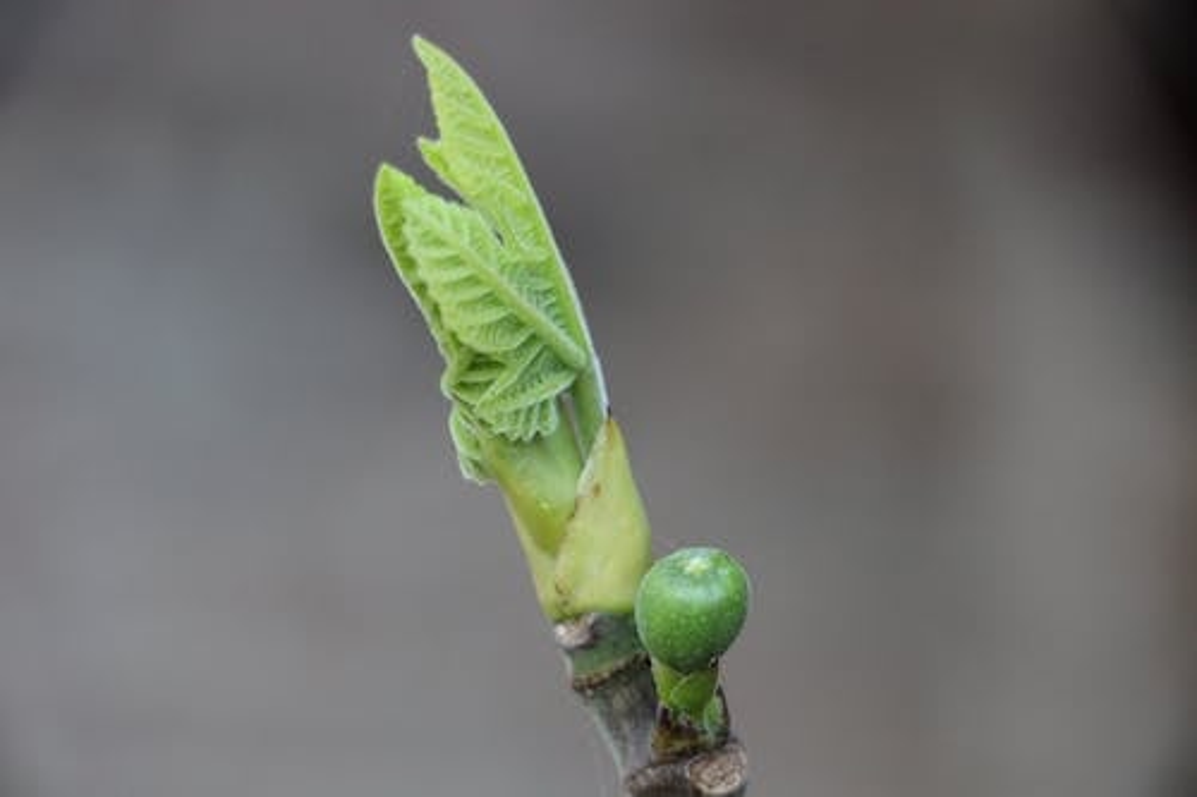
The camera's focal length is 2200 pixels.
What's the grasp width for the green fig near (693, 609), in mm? 13 mm
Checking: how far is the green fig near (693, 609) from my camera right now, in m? 0.218 m
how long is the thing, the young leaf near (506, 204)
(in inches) 1.8 in
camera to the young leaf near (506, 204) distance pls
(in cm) 23.5 cm
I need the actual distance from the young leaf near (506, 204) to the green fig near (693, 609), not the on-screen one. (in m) 0.049 m
